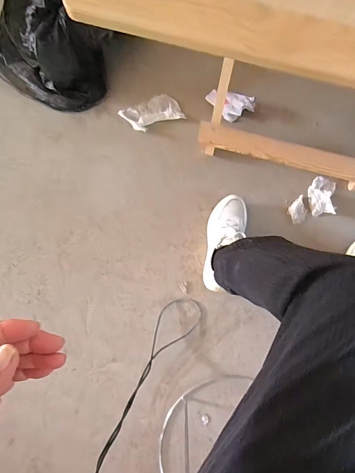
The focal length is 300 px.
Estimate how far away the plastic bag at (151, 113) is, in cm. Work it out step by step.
Edge pixels: (126, 121), (178, 104)
True size: about 16.0 cm
Apparent size = sqrt((178 - 126)^2 + (121 - 104)^2) = 55 px
Distance = focal length * true size / apparent size = 300 * 16.0 / 55 = 87.3 cm
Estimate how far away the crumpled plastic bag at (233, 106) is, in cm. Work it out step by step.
Edge pixels: (205, 98), (254, 108)
True size: about 14.6 cm
Apparent size = sqrt((254 - 205)^2 + (108 - 98)^2) = 50 px
Distance = focal length * true size / apparent size = 300 * 14.6 / 50 = 87.6 cm
